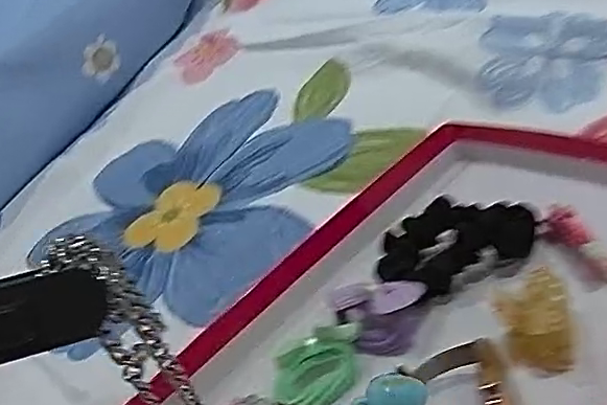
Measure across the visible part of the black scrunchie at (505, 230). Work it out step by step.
True size ~ 8.6 cm
Edges: (377, 275), (528, 207)
Size in pixels = sqrt((528 - 377)**2 + (275 - 207)**2) = 166 px
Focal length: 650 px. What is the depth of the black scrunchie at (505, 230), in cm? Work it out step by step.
Depth = focal length * true size / size in pixels = 650 * 8.6 / 166 = 33.7 cm
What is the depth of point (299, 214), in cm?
41.4
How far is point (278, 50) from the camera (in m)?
0.571
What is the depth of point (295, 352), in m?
0.318
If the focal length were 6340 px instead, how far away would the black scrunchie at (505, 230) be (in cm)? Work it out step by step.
Depth = focal length * true size / size in pixels = 6340 * 8.6 / 166 = 328.5 cm
